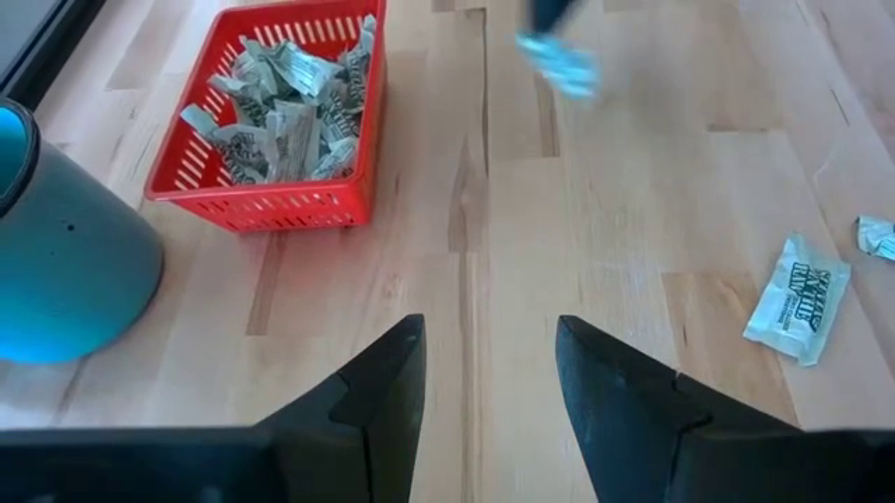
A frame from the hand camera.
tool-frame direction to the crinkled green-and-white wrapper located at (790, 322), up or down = down
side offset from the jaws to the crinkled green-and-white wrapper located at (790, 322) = right 145 mm
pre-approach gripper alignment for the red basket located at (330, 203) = left 72 mm, up 2 mm
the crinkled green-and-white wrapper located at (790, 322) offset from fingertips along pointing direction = 87 mm
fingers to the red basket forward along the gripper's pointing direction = 128 mm
